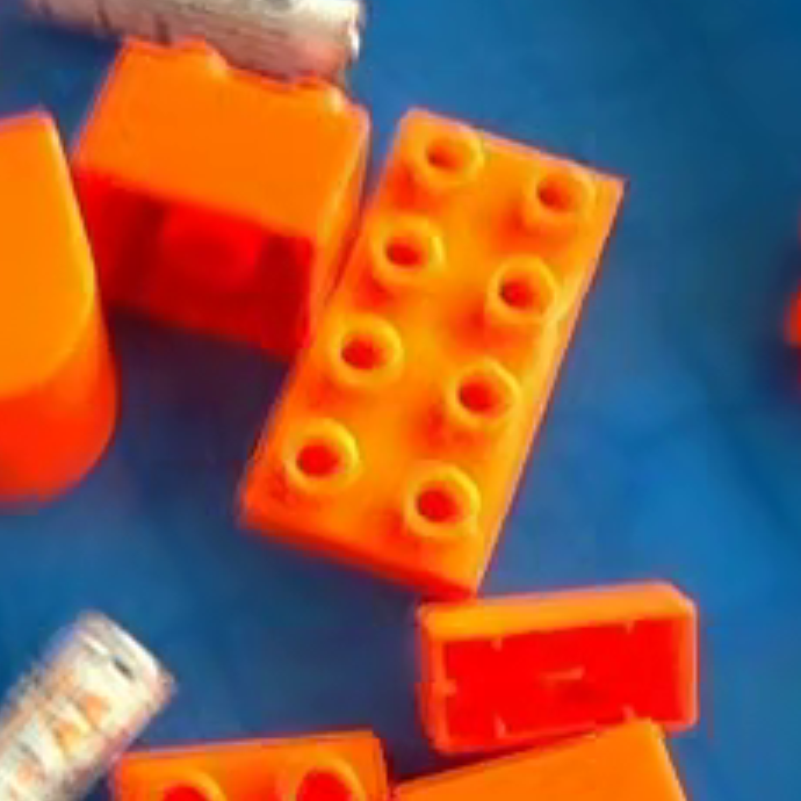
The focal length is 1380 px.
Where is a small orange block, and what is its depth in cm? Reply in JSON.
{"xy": [388, 464], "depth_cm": 16.5}
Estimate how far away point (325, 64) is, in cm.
18.4
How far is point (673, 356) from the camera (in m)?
0.182
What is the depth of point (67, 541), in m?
0.174
